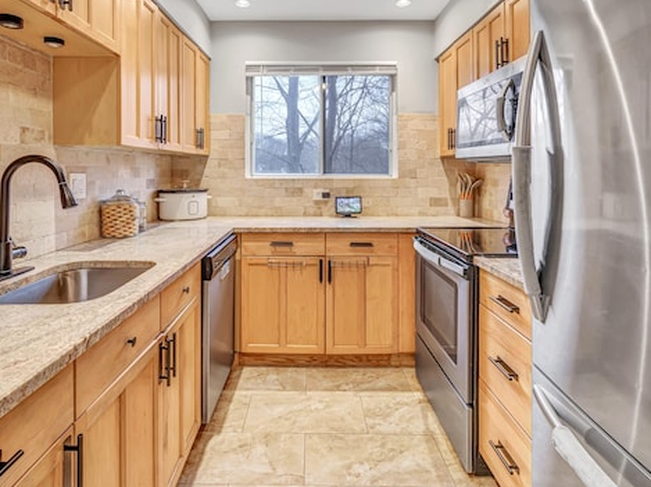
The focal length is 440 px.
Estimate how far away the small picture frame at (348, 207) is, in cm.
340.9
